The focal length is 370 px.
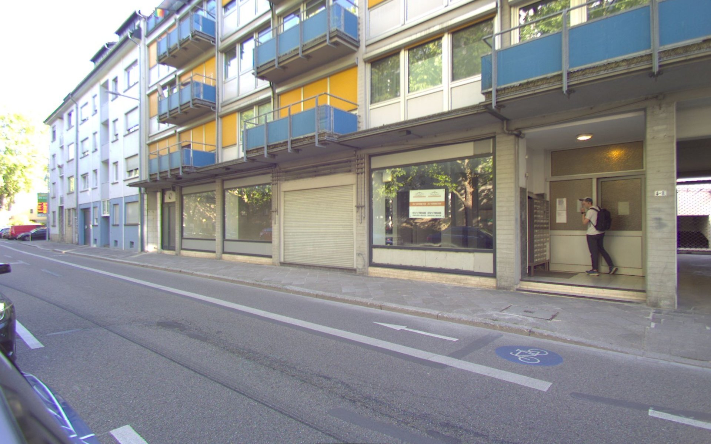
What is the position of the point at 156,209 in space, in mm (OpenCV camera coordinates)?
(-11226, -639, 21374)

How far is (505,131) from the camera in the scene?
7832 millimetres

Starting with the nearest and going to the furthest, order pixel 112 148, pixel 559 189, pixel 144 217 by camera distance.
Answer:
pixel 559 189, pixel 144 217, pixel 112 148

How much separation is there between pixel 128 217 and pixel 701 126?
26.5m

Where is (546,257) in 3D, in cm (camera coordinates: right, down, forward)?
(481, 88, 907)

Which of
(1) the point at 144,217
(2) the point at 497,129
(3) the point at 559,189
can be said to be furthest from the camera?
(1) the point at 144,217

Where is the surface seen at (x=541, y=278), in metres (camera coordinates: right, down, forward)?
(4.16, 1.22, 8.01)

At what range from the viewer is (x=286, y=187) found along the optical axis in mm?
12912

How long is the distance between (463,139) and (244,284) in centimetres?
680

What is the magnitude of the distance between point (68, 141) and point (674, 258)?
140 ft

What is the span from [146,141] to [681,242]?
76.4ft

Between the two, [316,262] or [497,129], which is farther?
[316,262]

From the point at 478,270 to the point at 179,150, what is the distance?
15934 millimetres

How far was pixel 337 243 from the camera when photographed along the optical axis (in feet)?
37.0

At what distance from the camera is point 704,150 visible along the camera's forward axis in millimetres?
9563

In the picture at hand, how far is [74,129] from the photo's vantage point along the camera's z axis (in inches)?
1276

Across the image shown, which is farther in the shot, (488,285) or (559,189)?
(559,189)

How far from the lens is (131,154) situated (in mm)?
22733

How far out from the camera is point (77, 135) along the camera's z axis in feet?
103

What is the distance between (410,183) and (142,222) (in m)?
15.7

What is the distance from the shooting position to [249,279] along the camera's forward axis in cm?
1063

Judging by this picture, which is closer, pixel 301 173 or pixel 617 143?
pixel 617 143

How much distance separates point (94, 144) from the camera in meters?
28.6
